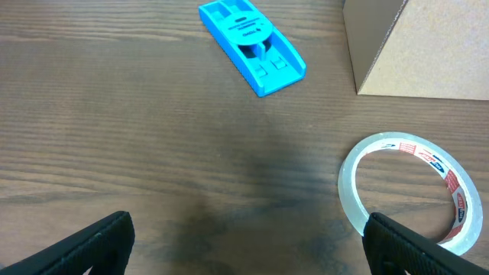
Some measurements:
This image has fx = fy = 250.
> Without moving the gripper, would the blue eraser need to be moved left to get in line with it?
yep
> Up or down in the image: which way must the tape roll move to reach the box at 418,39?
up
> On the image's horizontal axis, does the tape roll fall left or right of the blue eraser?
right
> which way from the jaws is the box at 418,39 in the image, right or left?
right
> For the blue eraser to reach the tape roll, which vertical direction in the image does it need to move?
down
